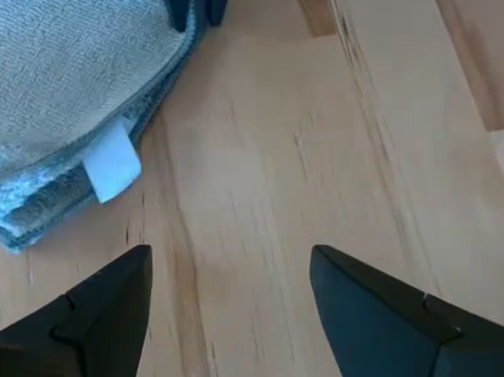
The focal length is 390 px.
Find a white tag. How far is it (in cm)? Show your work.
Position in the image: (110, 167)
Opposite edges: (103, 136), (125, 189)
Span in pixels = sqrt((125 - 103)**2 + (189 - 136)**2) = 57 px
Physical span ~ 2.2 cm
Distance = focal length * physical span / span in pixels = 390 * 2.2 / 57 = 15.1 cm
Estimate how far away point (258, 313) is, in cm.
14.3
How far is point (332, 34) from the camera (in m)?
0.169
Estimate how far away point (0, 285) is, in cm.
15.4
